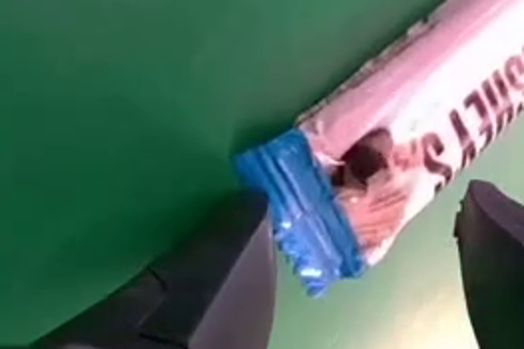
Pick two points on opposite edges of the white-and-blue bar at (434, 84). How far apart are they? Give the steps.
Physical size ≈ 2.5 cm
Endpoints: (399, 38), (483, 148)
Apparent size = √((483 − 399)² + (148 − 38)²) = 138 px
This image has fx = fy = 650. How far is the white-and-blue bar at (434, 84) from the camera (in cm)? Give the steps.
Distance = focal length × physical size ÷ apparent size = 650 × 2.5 ÷ 138 = 11.8 cm
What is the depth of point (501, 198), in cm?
9.7
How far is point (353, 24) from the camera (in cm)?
10.9
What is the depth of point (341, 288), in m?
0.117
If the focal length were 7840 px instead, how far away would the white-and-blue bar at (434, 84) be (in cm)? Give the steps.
Distance = focal length × physical size ÷ apparent size = 7840 × 2.5 ÷ 138 = 142.0 cm
